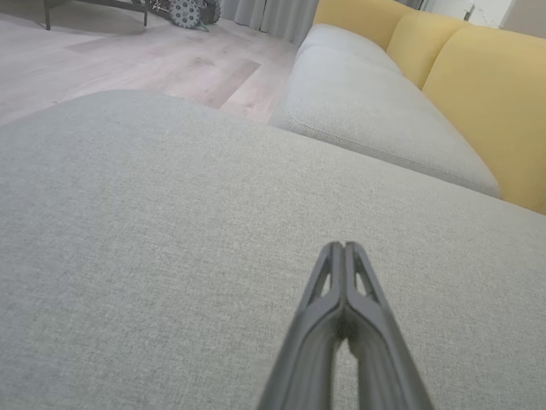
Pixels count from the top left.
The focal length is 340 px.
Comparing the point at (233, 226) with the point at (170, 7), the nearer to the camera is the point at (233, 226).
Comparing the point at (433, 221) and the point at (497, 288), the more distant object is the point at (433, 221).
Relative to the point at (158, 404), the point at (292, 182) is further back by 19.2 cm.
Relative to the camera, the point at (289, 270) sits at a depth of 27.4 cm.
